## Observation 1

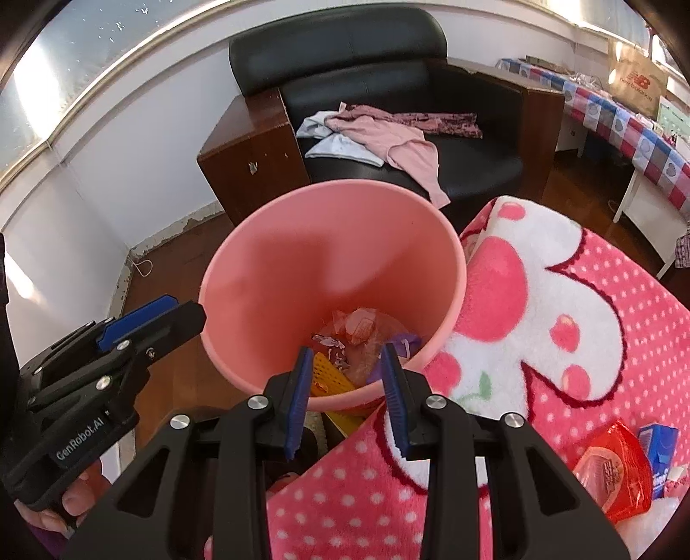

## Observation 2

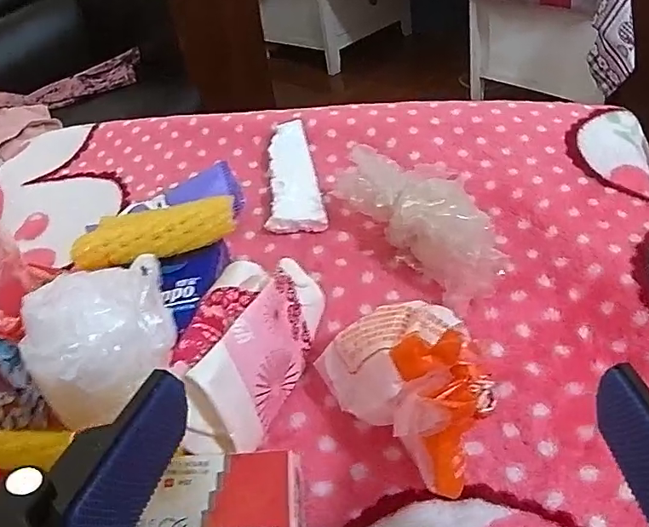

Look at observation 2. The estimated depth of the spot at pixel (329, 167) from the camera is 33.9 centimetres.
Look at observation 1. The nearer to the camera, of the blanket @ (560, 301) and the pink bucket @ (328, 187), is the blanket.
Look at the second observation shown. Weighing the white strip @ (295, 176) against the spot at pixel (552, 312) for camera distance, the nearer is the spot at pixel (552, 312).
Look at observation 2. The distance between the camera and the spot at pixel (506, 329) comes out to 22.7 centimetres.
